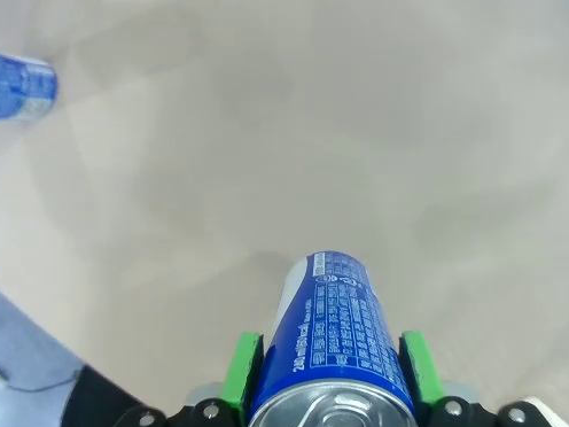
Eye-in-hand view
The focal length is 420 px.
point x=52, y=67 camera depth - 0.300 m
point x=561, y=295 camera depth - 0.319 m
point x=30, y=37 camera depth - 0.295 m
